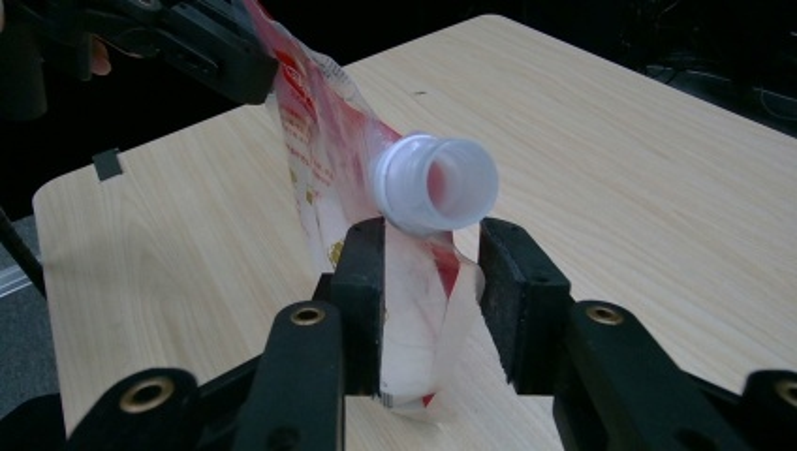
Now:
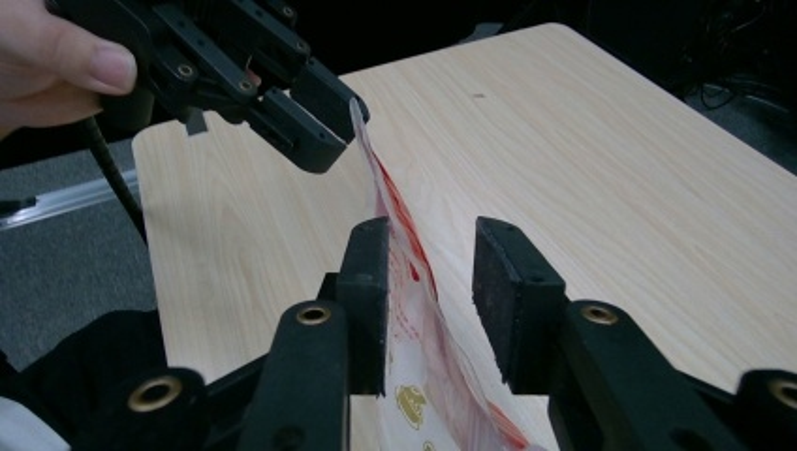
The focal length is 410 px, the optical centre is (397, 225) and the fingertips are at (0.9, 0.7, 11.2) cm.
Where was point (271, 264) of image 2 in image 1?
[200, 309]
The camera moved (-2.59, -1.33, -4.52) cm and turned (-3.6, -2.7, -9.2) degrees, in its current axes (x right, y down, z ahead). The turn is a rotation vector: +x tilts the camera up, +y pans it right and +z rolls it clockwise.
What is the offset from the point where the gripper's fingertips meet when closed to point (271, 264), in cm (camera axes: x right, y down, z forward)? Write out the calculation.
Match in image 1: (200, 309)
Lens distortion: small
With the camera's turn undone = (200, 309) rotated by (3.6, 2.7, 9.2) degrees = (216, 251)
Shift in x = 216 - 271 = -55 px
Pixels from centre = 216 - 397 = -181 px
Depth = (focal length * move right - pixels from centre * move ahead) / shift = (410 * (-2.59) - (-181) * (-4.52)) / (-55) = (-1061.9 - 818.12) / (-55) = -1880.02 / (-55) = 34.2 cm
Right of the camera = (x - centre x) * depth / focal length = (271 - 397) * 34.2 / 410 = -10.5 cm
Down from the camera = (y - centre y) * depth / focal length = (264 - 225) * 34.2 / 410 = 3.3 cm
From the fingertips = (right, down, depth) - fingertips = (-10.5, 3.3, 34.2) - (0.9, 0.7, 11.2) = (-11.4, 2.6, 23.0) cm
Would the fingertips close on that exact spot? no
